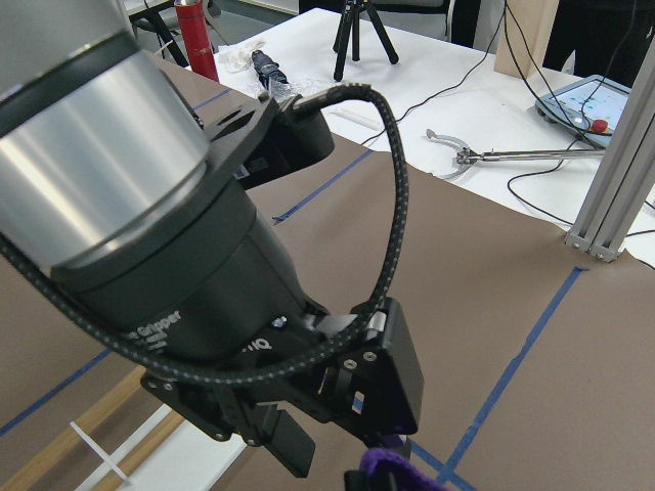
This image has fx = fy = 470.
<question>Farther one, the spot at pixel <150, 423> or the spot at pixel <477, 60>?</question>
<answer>The spot at pixel <477, 60></answer>
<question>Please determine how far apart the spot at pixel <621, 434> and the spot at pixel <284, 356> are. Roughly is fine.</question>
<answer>~472mm</answer>
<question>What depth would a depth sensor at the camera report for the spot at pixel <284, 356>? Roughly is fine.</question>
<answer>~183mm</answer>
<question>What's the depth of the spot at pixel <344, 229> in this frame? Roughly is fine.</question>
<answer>~734mm</answer>
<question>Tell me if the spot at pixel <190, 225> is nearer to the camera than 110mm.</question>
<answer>No</answer>
